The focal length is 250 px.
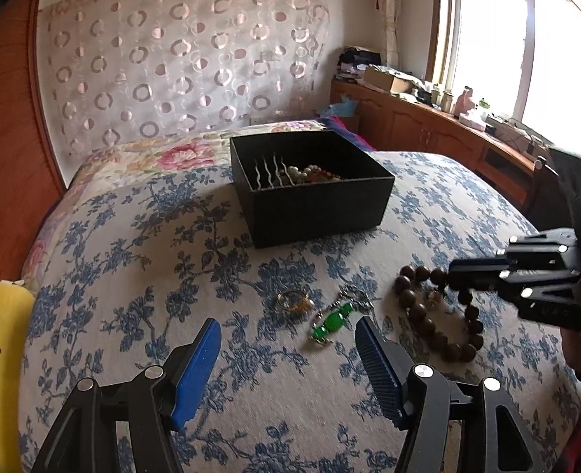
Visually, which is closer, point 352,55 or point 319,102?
point 352,55

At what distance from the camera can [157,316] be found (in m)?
0.157

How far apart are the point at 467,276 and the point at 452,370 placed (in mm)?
70

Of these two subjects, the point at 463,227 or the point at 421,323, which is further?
the point at 463,227

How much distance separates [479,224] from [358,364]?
0.864ft

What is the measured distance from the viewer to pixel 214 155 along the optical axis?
1.040 metres

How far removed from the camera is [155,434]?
0.042m

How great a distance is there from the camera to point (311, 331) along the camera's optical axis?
15.7 centimetres

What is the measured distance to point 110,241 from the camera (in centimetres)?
21.3

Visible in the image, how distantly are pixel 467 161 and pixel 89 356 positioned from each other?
156.8 centimetres

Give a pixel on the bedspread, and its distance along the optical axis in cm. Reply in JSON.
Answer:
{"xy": [133, 274], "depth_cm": 18.4}

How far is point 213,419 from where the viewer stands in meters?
0.109

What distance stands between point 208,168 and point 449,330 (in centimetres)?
32.7

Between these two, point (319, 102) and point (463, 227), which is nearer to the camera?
point (463, 227)

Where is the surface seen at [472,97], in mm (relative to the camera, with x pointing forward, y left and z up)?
(1124, -1156, 921)

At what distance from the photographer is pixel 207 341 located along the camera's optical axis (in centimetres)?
9.5

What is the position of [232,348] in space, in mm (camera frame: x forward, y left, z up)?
(144, 36, -69)

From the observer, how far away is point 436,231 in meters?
0.248
